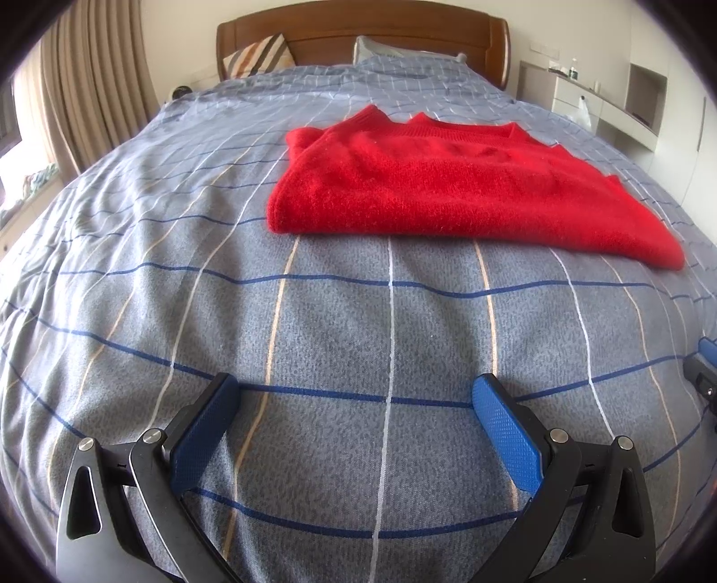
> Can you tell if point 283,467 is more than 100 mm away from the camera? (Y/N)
N
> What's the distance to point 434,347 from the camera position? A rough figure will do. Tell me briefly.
Depth: 95 mm.
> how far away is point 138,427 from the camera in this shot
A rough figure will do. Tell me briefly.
Close to 74 mm.
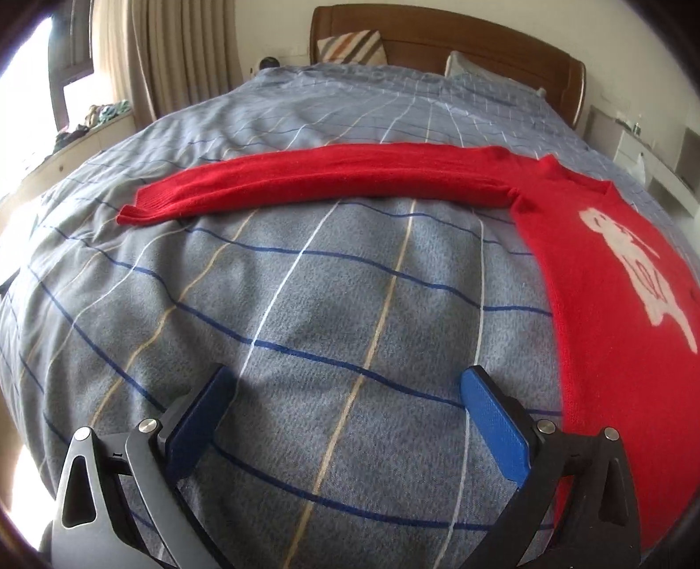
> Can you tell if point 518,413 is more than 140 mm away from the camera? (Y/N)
N
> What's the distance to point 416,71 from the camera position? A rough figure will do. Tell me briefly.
Depth: 995 mm.
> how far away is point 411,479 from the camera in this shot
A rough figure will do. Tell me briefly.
Close to 69 mm.
